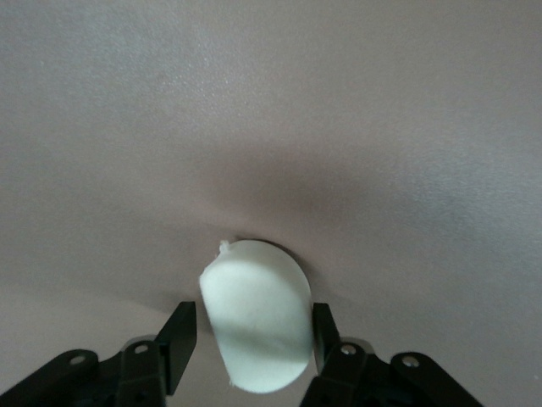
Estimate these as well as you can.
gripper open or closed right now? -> Open, fingers apart
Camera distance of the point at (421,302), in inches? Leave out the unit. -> 6.1
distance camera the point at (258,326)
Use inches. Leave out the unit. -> 5.2
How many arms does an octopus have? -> An octopus has eight arms.
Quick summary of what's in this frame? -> A smooth, rounded white object sits between two black gripper fingers, against a plain greyish surface.
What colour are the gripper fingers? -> The gripper fingers are black.
